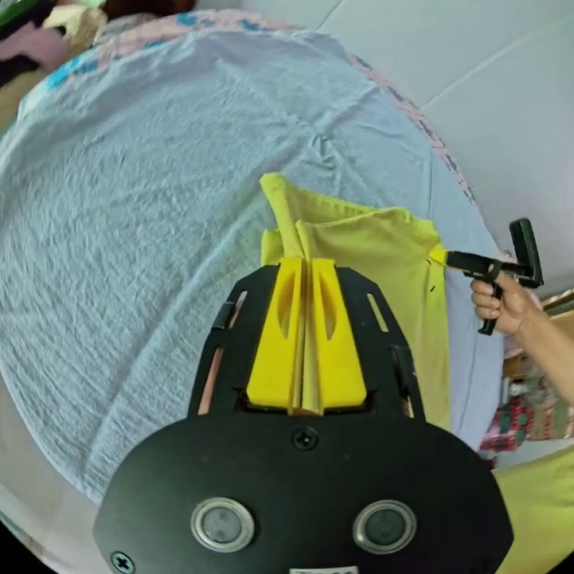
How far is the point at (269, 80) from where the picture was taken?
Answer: roughly 12.0 in
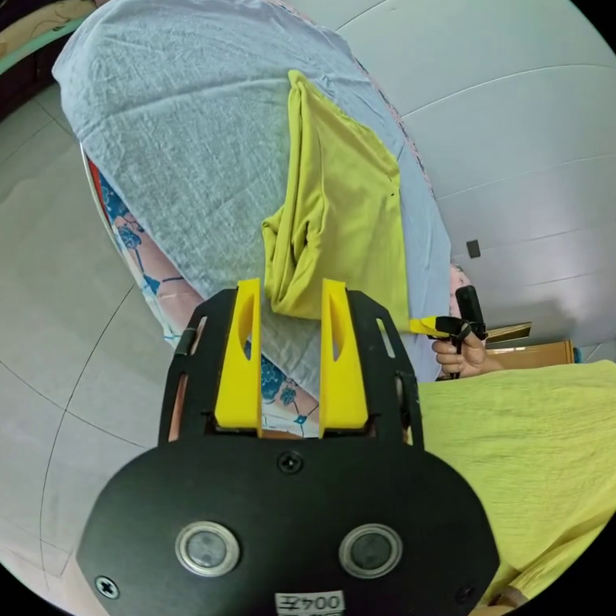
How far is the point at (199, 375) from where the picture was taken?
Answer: roughly 2.8 in
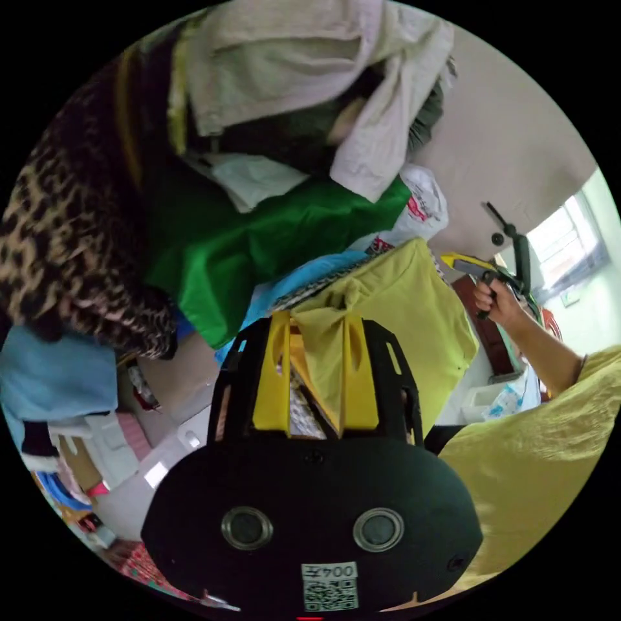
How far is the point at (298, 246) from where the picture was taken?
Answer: roughly 12.2 in
